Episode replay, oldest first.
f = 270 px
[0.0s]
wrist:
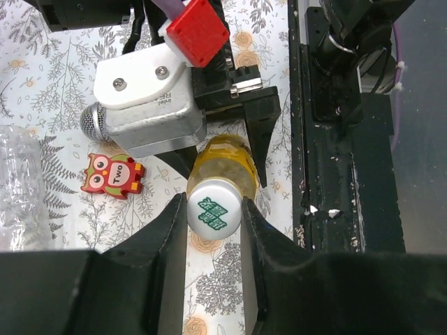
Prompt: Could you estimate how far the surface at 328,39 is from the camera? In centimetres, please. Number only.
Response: 35.8

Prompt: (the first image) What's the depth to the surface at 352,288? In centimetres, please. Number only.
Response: 3.2

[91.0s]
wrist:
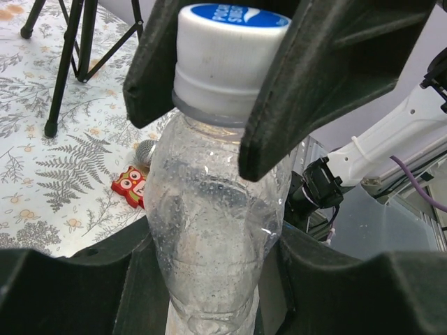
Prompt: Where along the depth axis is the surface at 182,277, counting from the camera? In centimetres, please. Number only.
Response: 8.8

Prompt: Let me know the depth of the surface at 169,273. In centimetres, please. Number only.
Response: 9.2

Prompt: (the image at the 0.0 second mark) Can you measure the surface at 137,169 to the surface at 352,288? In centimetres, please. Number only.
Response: 33.0

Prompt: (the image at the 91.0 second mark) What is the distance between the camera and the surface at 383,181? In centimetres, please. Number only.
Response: 80.4

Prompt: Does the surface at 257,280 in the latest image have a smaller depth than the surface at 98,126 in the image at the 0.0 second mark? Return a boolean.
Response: True

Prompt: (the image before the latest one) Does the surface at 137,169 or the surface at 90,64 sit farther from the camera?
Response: surface at 90,64

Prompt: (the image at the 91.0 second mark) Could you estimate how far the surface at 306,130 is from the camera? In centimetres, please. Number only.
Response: 7.3

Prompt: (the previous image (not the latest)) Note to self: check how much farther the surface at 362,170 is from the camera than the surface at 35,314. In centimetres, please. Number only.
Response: 33.9

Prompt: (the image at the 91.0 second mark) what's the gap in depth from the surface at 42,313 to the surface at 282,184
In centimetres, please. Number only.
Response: 4.7

